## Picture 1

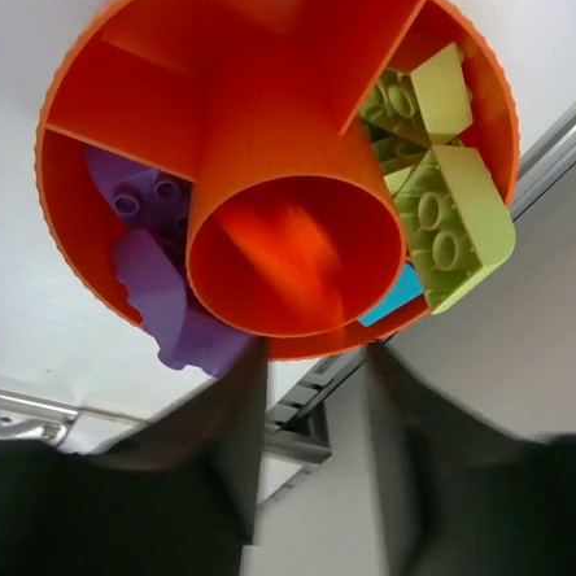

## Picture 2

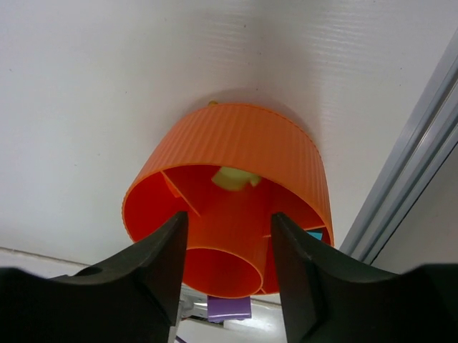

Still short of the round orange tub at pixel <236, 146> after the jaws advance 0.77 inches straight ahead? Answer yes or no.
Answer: Yes.
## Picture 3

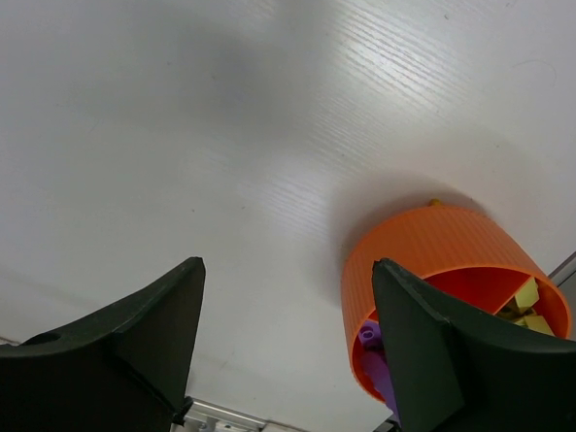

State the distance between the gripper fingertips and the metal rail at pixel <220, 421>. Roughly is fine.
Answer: I estimate 15 inches.
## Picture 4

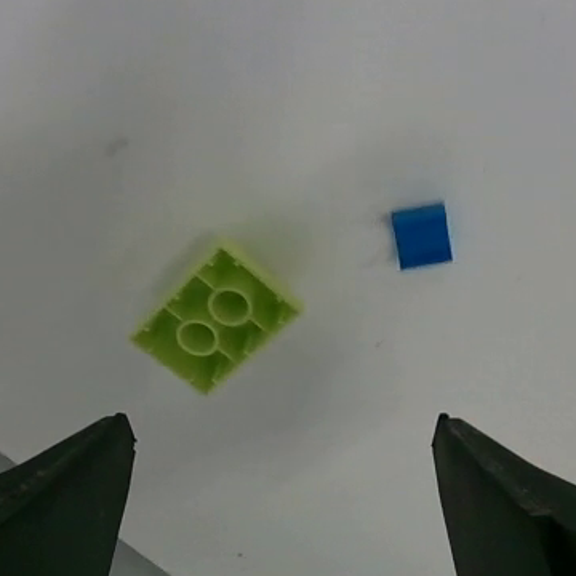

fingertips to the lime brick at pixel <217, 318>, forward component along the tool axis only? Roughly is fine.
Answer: 2 inches from the fingertips.
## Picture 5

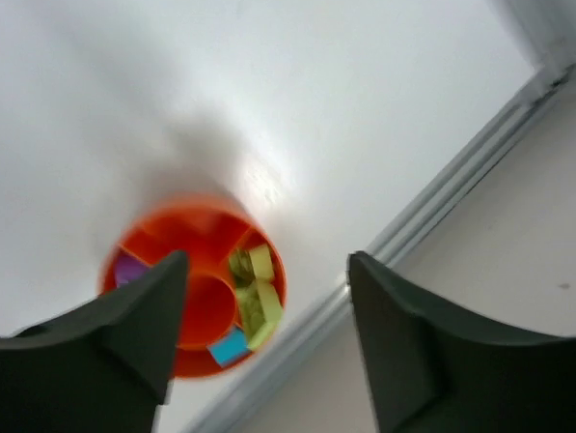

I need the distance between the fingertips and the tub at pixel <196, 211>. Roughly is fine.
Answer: About 9 inches from the tub at pixel <196, 211>.
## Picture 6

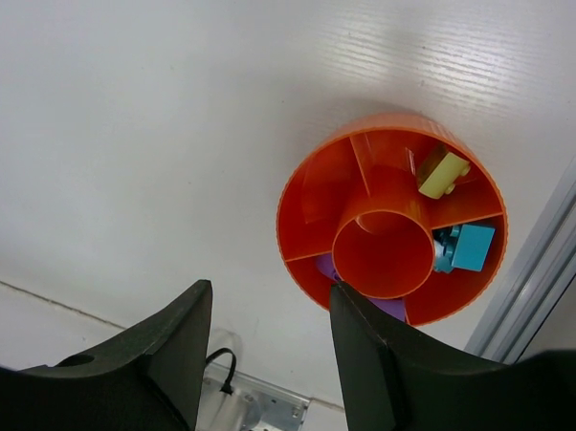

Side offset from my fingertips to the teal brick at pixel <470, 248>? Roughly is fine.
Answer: Approximately 5 inches right.
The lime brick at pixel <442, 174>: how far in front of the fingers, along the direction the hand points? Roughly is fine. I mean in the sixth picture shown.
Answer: 4 inches.
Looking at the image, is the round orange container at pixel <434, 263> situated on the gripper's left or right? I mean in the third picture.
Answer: Right, as far as I can tell.
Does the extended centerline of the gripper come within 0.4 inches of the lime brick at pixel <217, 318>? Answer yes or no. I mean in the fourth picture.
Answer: No.
